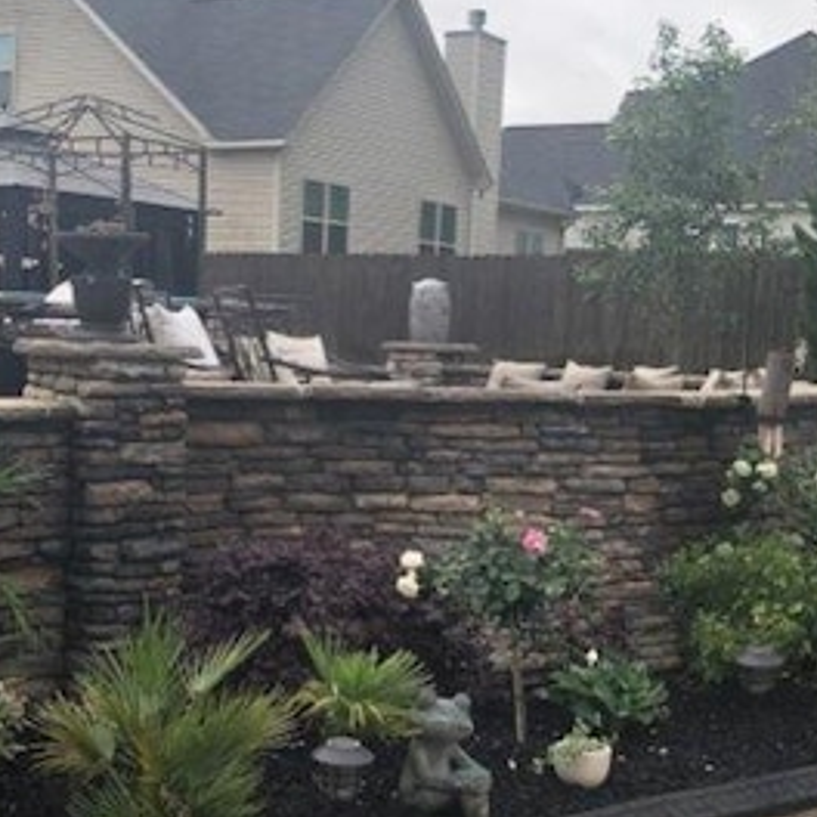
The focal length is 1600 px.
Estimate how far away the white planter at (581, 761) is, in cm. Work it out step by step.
Edge pixels: (548, 760), (613, 760)
True size ≈ 23.1 cm
Size in the image = 613 − 548 = 65 px
Depth = focal length × true size / size in the image = 1600 × 23.1 / 65 = 568.6 cm
